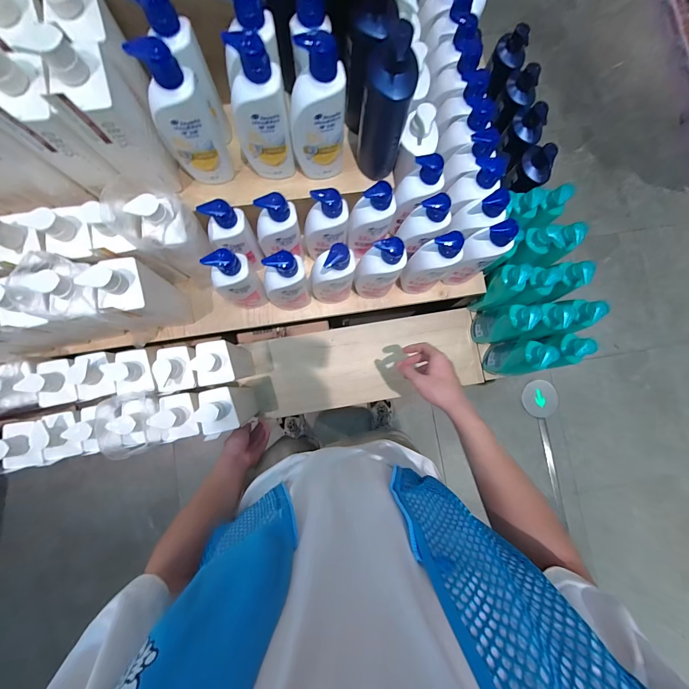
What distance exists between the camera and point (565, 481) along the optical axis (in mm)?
1531

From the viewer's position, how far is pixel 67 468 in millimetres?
1443

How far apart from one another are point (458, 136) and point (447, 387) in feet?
1.511

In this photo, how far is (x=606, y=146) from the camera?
1.743 m

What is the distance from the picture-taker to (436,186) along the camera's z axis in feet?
1.885

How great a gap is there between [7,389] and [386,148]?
2.531ft

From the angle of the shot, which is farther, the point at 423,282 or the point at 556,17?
the point at 556,17

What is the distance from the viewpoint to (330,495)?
14.14 inches

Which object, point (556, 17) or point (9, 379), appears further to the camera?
point (556, 17)

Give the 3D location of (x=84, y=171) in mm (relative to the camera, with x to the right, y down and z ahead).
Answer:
(-384, -256, 485)

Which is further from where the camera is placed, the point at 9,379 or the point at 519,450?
the point at 519,450

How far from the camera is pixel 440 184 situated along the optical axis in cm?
57.4

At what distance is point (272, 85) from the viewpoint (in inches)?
16.64

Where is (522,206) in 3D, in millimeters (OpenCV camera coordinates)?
(382, -295, 702)

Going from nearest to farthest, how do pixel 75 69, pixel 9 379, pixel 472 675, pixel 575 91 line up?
1. pixel 472 675
2. pixel 75 69
3. pixel 9 379
4. pixel 575 91

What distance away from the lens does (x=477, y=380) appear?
0.854 metres

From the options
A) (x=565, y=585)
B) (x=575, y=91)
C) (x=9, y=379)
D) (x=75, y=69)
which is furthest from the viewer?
(x=575, y=91)

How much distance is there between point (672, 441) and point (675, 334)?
1.747 feet

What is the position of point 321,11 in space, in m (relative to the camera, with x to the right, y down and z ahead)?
(-0.029, -0.427, 0.420)

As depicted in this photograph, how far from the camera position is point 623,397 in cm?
164.4

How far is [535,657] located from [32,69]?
0.722 meters

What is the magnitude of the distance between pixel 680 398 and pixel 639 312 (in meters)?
0.478

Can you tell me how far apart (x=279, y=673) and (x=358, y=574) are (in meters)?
0.078
